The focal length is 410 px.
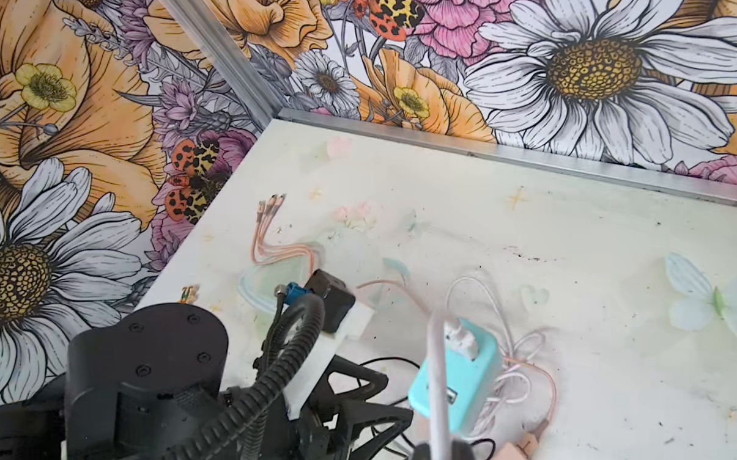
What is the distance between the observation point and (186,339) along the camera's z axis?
25.7 centimetres

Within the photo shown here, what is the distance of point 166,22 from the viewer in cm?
73.3

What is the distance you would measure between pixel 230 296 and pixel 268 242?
0.09 metres

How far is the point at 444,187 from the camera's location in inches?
23.37

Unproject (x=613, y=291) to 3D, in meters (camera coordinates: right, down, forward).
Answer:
(0.276, 0.065, 0.419)

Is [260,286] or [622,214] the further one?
[260,286]

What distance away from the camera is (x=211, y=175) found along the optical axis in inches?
33.65

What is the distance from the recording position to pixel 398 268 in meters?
0.56

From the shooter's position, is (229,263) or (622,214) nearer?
(622,214)

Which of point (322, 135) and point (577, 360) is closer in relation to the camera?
point (577, 360)

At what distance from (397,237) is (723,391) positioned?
40.5 centimetres

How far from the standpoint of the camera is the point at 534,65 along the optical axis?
46.3 centimetres

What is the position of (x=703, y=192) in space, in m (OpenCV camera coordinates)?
(0.407, -0.042, 0.434)

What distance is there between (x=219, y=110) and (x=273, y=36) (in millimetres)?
193

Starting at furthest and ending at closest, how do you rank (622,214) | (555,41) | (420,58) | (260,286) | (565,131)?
(260,286)
(420,58)
(565,131)
(622,214)
(555,41)

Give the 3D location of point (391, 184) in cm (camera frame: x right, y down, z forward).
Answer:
(3.9, -6.4, 63.9)

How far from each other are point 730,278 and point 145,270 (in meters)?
0.87

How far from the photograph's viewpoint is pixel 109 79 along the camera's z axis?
69.7 cm

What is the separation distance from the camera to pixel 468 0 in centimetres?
44.7

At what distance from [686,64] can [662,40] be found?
35 mm

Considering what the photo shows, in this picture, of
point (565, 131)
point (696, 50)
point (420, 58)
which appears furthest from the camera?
point (420, 58)

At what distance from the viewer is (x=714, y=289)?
14.71 inches

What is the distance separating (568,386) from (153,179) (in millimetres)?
717
